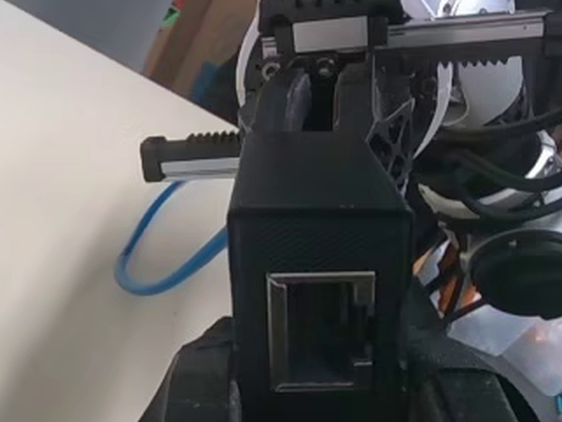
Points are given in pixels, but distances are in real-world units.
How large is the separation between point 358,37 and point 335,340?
0.117 m

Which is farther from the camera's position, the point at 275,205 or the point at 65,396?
the point at 65,396

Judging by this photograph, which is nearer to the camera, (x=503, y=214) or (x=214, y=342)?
(x=214, y=342)

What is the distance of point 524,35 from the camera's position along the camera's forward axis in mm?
171

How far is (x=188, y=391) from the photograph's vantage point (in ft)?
0.246

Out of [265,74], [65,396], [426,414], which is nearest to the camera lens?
[426,414]

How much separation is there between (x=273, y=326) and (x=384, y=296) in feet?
0.042

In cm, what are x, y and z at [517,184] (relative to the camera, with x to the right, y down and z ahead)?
(10.5, -1.1, 31.3)

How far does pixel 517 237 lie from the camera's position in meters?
0.358

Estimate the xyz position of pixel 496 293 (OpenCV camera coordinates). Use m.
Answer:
(0.116, 0.045, 0.374)

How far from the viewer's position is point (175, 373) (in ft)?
0.261

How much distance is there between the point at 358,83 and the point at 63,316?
0.191m

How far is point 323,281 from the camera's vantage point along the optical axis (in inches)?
2.99

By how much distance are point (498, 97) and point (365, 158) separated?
0.828 ft

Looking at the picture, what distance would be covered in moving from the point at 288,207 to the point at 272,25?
0.121 m

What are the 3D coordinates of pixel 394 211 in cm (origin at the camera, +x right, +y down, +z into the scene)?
(1.2, 0.0, 7.6)

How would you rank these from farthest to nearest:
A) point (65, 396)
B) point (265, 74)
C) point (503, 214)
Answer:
point (503, 214) → point (65, 396) → point (265, 74)

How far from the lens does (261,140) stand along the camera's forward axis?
0.103 m

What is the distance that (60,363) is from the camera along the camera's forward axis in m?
0.263

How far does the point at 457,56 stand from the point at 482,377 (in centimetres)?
11.5

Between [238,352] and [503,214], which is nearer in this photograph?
[238,352]

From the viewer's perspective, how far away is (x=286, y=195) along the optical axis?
0.079 m

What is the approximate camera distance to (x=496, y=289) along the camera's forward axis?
372 mm
